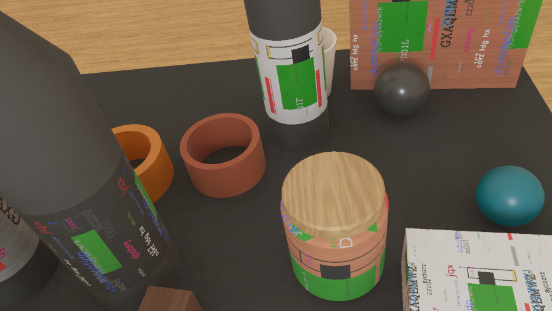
Along the camera's viewing axis, the spot at <345, 275> is 0.35 m out.
Going straight from the ball located at <510, 195> to the jar located at <336, 224> covers 0.18 m.
Seen from the camera, of the ball located at <510, 195> and the spot at <530, 67> the further one is the spot at <530, 67>.
In camera coordinates, the spot at <225, 203> has a depth of 0.48 m.
The spot at <401, 279> appears at a camera distance of 0.39 m.
From the lens, the jar located at <336, 224> is about 0.31 m away.
The spot at <131, 215> sits 0.34 m from the camera.
In the comparison between the spot at <490, 5> and the spot at <219, 39>, the closer to the camera is the spot at <490, 5>.
